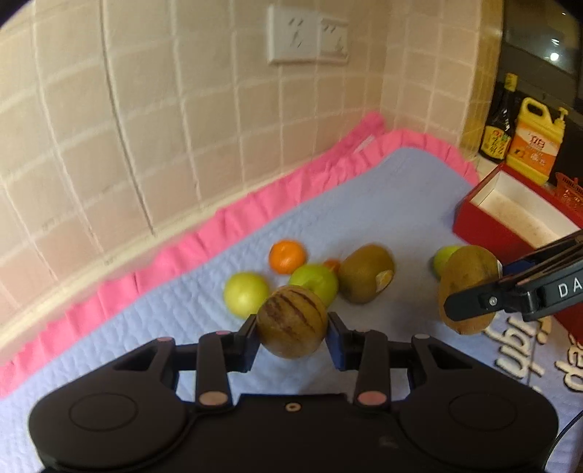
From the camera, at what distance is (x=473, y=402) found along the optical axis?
50 millimetres

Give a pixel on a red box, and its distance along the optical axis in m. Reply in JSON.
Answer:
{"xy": [484, 226], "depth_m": 0.310}

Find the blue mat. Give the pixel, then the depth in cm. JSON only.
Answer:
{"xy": [383, 203], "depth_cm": 41.0}

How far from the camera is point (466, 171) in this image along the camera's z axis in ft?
1.430

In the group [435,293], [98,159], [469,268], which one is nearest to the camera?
[469,268]

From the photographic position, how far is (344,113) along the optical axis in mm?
460

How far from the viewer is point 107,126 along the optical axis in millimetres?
209

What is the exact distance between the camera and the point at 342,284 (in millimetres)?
267

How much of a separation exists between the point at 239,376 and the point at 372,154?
45.9cm

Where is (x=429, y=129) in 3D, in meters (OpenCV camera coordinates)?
(0.284, -0.262, 0.470)

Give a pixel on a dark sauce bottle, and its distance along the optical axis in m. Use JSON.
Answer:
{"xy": [497, 123], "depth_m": 0.505}

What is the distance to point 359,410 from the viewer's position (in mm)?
56

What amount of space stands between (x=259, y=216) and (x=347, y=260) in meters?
0.150

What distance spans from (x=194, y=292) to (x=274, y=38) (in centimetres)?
33.7

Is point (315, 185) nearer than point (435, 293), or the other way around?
point (435, 293)

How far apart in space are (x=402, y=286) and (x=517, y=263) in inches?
5.71

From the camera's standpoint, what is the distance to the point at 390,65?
0.445 meters

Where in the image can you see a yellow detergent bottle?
(533, 142)

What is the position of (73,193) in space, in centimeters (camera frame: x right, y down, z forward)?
(-23.7, -6.7, 21.7)

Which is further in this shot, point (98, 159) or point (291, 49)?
point (291, 49)

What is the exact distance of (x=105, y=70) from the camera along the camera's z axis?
172mm
